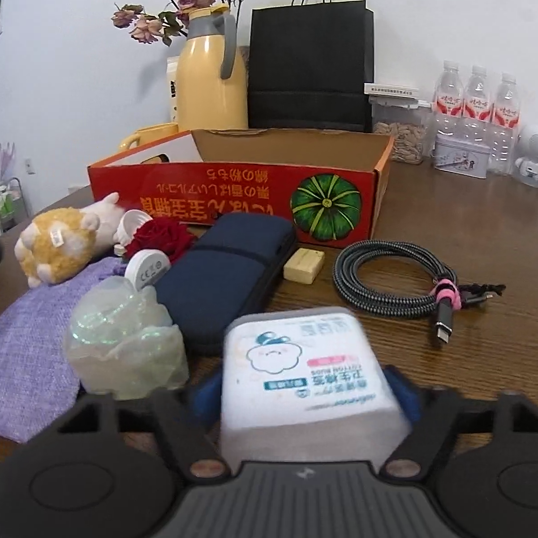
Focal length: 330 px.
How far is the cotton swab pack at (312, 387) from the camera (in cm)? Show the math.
Physical span ≈ 5.4 cm
Endpoints: (222, 389), (390, 387)
Span in pixels = √((390 − 222)² + (389 − 387)²) = 168 px
Depth = focal length × physical span ÷ span in pixels = 330 × 5.4 ÷ 168 = 10.6 cm
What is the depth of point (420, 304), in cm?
20.5
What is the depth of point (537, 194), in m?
0.503
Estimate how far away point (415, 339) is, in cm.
19.5
